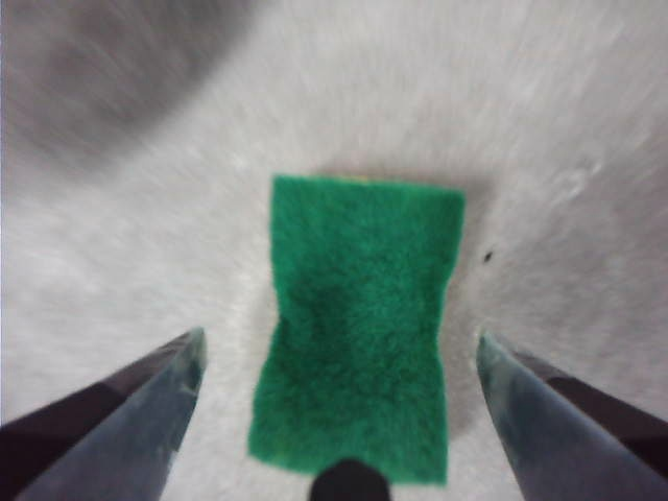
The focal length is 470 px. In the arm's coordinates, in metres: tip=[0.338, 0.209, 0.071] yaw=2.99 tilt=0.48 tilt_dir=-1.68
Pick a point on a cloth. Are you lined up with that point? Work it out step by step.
Cloth: pixel (360, 350)
Where the gripper would land: (342, 333)
Gap right in the image ≈ 0.006 m
Gap up in the image ≈ -0.006 m
Image right, in the arm's axes = (cos(yaw), sin(yaw)) = (cos(2.99), sin(2.99)) = (-0.989, 0.151)
Image up, in the arm's axes = (-sin(yaw), cos(yaw)) = (-0.151, -0.989)
Move = gap right * image right + gap up * image up = 0.006 * (-0.989, 0.151) + (-0.006) * (-0.151, -0.989) = (-0.005, 0.007) m
New position = tip + move = (0.338, 0.209) + (-0.005, 0.007) = (0.333, 0.216) m
Distance to move = sqrt((-0.005)^2 + 0.007^2) = 0.009 m
Lined up (within 0.02 m)? 0.009 < 0.02, so yes
